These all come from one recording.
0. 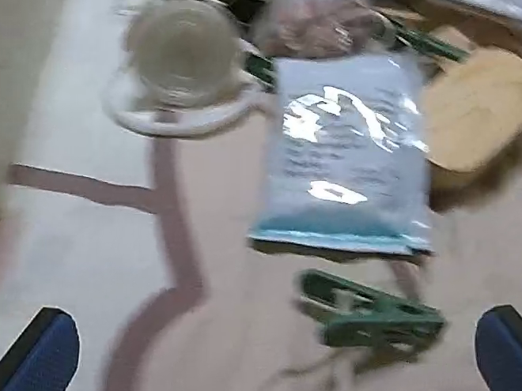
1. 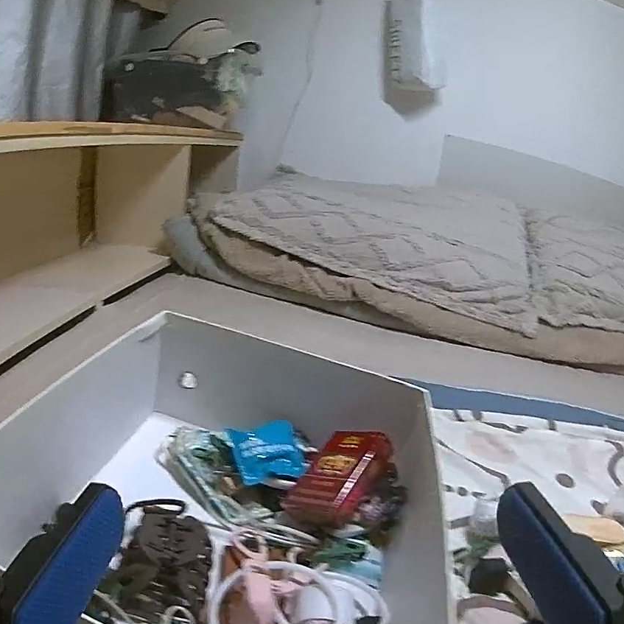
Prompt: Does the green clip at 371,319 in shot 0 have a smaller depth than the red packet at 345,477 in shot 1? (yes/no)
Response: Yes

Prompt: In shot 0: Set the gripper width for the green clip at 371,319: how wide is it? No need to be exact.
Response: 2 centimeters

